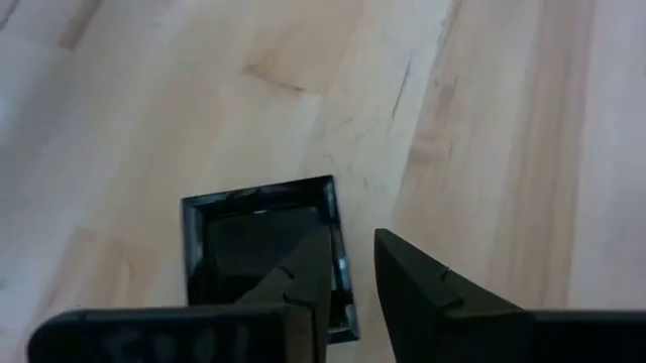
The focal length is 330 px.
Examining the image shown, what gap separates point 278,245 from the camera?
14.0 centimetres

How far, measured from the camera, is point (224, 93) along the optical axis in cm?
17.1

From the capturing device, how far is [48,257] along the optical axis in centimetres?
15.4

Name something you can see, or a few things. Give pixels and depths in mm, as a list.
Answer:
- small square plate (264,256): 139 mm

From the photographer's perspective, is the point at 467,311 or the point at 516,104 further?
the point at 516,104

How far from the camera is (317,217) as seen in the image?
0.142 metres

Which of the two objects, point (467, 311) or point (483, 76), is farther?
point (483, 76)

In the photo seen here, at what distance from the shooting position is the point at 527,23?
17.7 cm

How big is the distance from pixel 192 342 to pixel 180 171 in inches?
5.52

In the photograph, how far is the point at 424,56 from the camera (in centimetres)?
17.4

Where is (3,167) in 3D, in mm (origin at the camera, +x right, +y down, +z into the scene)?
(-163, -9, 164)

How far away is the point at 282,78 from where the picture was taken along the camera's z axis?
173 mm

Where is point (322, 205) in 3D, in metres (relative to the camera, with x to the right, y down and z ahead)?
(-0.001, 0.009, 0.143)

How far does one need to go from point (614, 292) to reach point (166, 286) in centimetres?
20.3

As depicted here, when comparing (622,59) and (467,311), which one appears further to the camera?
(622,59)

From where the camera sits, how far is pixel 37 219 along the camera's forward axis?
158 millimetres

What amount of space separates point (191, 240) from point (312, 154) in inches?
2.69

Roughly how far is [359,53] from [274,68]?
0.153 feet
